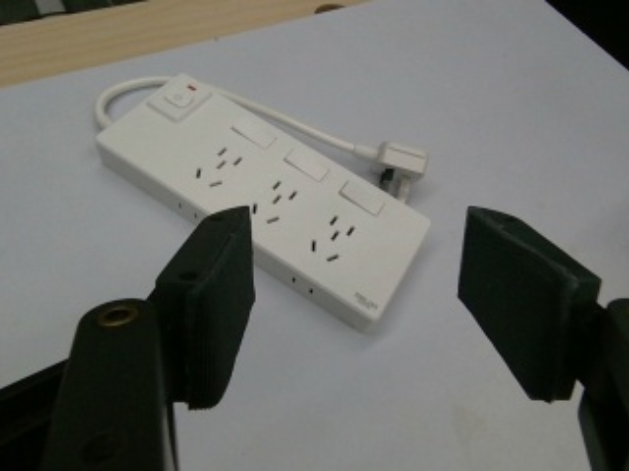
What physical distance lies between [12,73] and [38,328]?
23.3 cm

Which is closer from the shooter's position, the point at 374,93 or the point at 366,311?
the point at 366,311

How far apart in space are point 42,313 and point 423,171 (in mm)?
251

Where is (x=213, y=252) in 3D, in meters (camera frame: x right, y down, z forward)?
(-0.020, 0.003, 0.084)

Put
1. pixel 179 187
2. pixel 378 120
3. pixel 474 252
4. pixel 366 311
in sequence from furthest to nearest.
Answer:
1. pixel 378 120
2. pixel 179 187
3. pixel 366 311
4. pixel 474 252

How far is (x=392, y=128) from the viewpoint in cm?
34.0

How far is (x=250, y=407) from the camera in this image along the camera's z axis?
0.23 m

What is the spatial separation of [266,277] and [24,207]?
0.521 ft

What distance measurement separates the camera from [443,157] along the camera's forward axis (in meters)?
0.33

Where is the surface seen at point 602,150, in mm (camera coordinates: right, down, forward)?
(261, -77, 374)

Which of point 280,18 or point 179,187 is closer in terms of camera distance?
point 179,187

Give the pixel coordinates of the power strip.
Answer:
(268, 197)

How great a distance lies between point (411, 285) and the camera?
0.28 metres

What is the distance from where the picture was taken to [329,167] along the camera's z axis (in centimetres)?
28.9

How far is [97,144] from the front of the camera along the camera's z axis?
27.8 centimetres

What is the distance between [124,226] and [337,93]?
0.20 metres

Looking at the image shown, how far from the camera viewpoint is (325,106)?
0.34 m

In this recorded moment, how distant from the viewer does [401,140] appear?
33.6 cm
